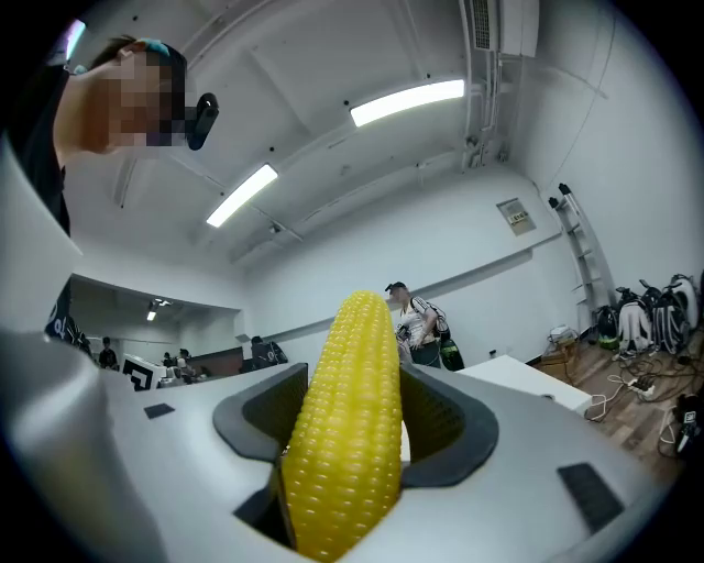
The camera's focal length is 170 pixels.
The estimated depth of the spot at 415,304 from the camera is 1.66 m.
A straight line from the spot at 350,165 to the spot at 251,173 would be 1.43 m long.
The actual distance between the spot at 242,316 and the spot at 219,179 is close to 2.53 m.
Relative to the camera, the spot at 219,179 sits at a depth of 1.77 m.
